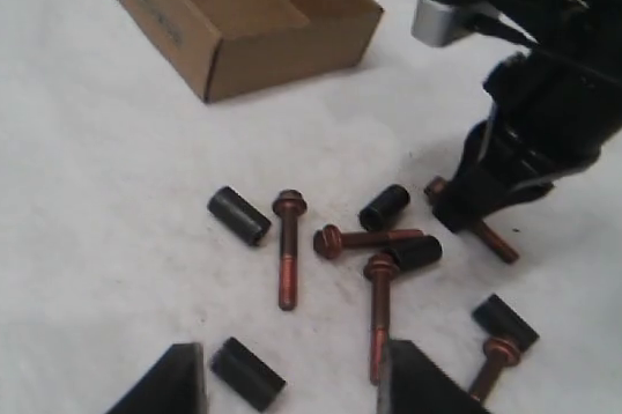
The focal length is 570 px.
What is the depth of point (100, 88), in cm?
36.1
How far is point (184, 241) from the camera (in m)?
0.31
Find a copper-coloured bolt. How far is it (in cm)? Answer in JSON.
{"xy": [289, 205], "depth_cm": 32.9}
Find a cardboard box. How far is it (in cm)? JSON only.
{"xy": [222, 42], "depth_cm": 34.6}
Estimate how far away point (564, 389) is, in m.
0.32
